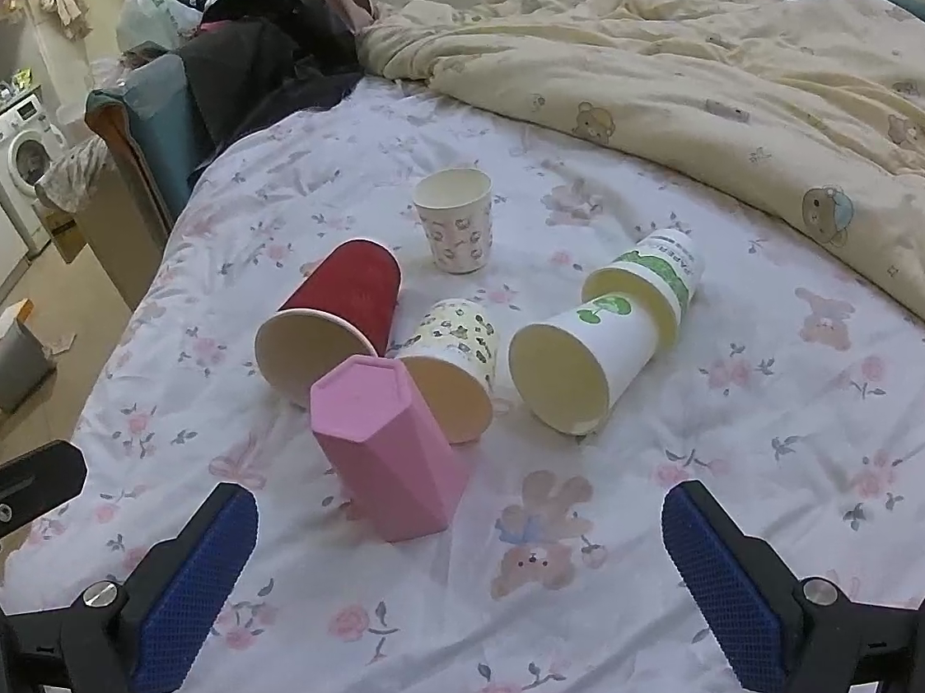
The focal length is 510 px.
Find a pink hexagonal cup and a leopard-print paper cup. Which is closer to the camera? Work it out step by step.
Pink hexagonal cup: pixel (390, 455), depth ≈ 22.2 cm
Leopard-print paper cup: pixel (450, 364), depth ≈ 27.4 cm
Compare the depths: 22.2 < 27.4
Answer: pink hexagonal cup
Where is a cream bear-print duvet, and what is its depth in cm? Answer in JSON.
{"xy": [849, 109], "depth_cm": 43.7}
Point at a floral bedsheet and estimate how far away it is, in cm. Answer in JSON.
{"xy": [562, 685], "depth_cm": 18.5}
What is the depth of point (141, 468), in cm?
31.8
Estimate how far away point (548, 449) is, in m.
0.293
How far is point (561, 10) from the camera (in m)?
1.030
